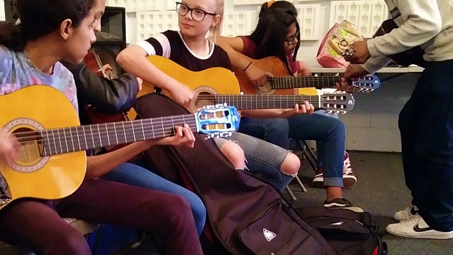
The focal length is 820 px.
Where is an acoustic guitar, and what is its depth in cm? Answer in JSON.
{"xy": [233, 90], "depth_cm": 308.9}
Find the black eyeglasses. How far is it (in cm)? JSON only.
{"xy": [192, 11], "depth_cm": 295.3}
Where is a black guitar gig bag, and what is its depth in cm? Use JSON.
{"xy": [252, 236], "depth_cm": 248.1}
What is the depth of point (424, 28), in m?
2.86
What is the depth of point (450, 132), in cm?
300.3
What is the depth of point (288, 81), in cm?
347.1
